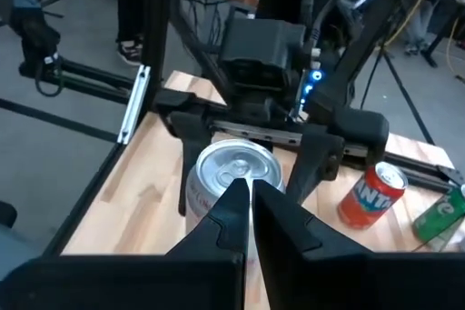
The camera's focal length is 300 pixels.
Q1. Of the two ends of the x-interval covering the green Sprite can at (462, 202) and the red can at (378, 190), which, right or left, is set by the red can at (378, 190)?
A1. left

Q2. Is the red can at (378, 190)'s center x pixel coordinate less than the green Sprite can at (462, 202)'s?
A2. yes

